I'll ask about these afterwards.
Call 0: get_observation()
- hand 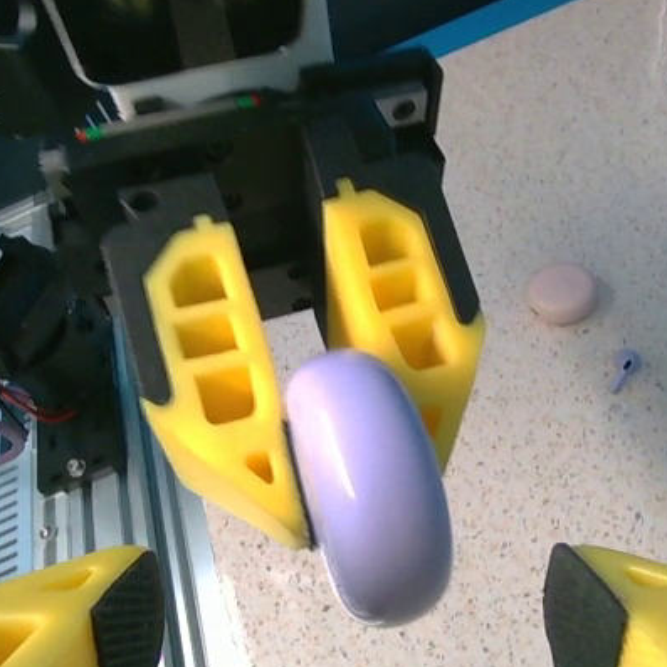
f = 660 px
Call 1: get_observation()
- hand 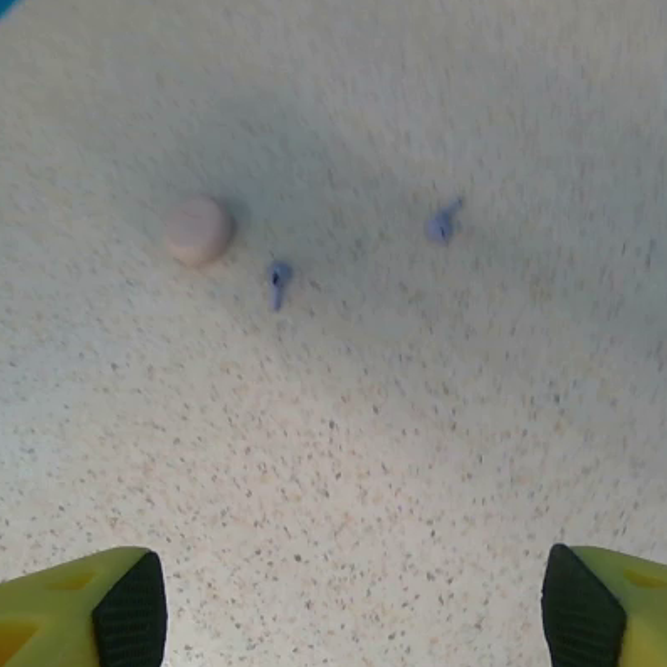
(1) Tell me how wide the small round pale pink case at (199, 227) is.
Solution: ~4.9 centimeters
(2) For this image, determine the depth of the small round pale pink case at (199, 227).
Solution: ~43.2 centimeters
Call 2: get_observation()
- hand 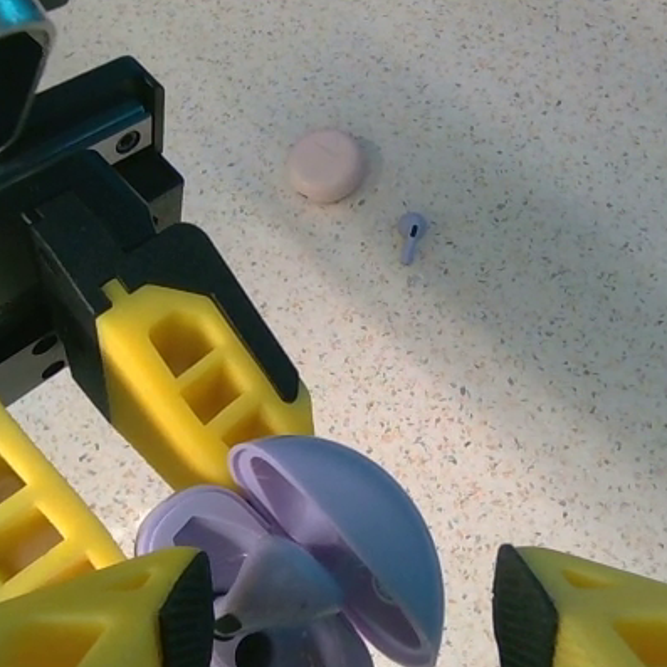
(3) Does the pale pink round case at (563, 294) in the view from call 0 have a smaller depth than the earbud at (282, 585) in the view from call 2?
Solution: no
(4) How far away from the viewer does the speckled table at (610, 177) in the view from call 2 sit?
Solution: ~39.6 centimeters
